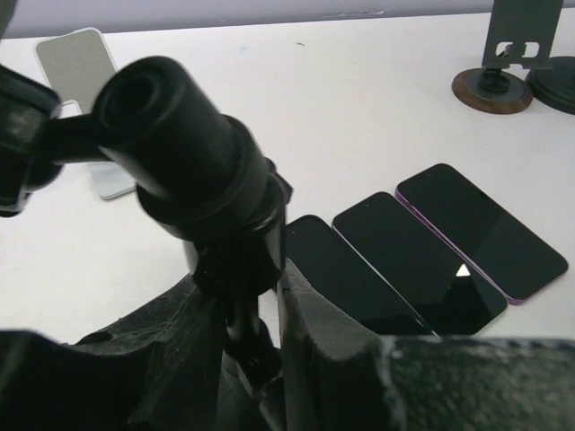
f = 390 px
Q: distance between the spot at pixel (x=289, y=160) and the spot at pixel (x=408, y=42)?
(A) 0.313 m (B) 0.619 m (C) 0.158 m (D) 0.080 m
(A) 0.313 m
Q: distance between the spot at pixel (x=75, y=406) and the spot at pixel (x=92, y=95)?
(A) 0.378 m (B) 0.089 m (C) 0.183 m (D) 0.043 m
(A) 0.378 m
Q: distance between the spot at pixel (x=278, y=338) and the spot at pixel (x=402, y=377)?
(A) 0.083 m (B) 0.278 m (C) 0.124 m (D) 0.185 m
(B) 0.278 m
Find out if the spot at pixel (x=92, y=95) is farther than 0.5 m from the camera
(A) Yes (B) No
(B) No
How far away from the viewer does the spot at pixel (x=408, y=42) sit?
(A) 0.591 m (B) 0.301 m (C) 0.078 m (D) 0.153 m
(A) 0.591 m
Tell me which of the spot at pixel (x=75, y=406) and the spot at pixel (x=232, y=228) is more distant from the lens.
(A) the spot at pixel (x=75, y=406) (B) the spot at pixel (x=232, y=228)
(B) the spot at pixel (x=232, y=228)
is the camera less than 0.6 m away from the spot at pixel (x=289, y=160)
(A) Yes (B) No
(A) Yes
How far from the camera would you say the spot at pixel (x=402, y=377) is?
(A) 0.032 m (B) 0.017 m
(A) 0.032 m
